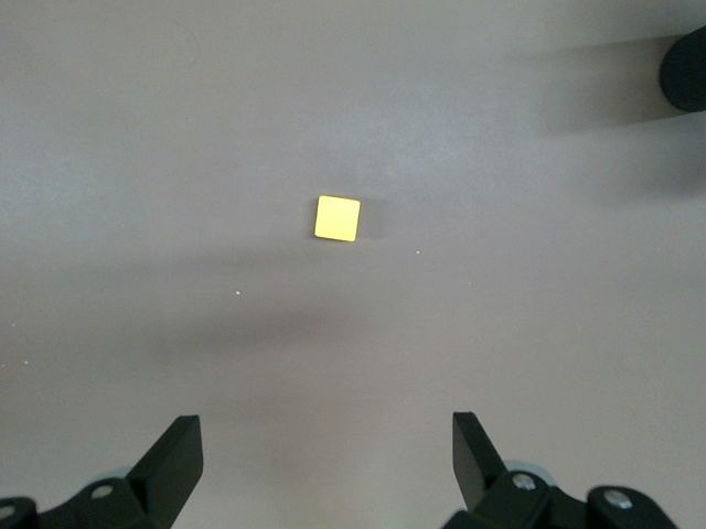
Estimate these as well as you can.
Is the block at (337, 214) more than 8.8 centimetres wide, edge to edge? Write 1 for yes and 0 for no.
0
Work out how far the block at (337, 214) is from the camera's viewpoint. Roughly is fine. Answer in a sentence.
Looking through the camera, the block at (337, 214) is about 51 centimetres away.
